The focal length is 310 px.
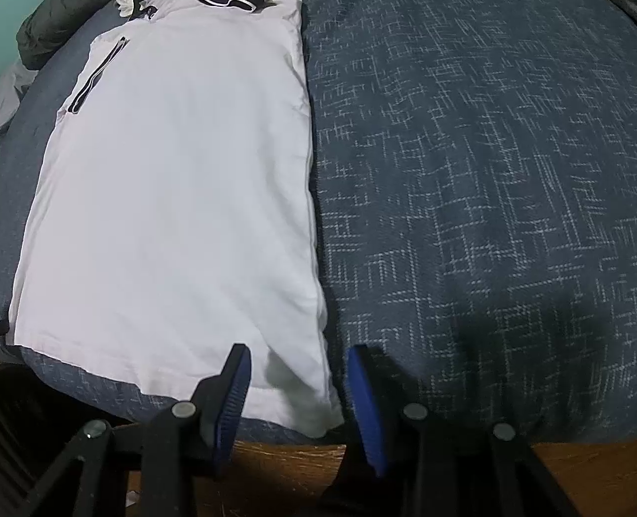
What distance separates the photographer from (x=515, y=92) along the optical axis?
0.136 m

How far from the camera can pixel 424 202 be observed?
0.140 meters

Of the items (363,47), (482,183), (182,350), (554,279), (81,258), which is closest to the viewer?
(554,279)

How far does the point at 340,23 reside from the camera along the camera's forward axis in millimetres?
210

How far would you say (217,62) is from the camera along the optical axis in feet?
0.770

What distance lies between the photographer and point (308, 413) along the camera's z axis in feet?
0.411

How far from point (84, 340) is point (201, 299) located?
0.145 m

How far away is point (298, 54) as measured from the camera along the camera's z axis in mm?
204

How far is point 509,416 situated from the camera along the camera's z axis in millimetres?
100

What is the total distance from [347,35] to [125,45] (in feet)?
1.314

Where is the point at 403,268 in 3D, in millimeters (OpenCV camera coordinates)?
(38, 4, 135)

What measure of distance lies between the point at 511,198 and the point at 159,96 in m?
0.315

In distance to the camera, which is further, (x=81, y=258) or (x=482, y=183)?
(x=81, y=258)

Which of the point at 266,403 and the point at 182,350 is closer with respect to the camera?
the point at 266,403

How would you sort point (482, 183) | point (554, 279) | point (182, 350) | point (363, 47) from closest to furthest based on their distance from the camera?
1. point (554, 279)
2. point (482, 183)
3. point (182, 350)
4. point (363, 47)

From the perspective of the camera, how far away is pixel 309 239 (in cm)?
15.1

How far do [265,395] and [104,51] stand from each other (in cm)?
61.9

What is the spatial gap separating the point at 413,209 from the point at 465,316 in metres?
0.056

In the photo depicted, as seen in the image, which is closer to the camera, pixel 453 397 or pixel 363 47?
pixel 453 397

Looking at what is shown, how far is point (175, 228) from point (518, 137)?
0.217 metres

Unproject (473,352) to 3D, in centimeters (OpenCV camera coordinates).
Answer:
(6.6, 3.9, 11.3)

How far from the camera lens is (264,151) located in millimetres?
180

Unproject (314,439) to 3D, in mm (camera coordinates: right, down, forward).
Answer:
(-1, 83, 124)
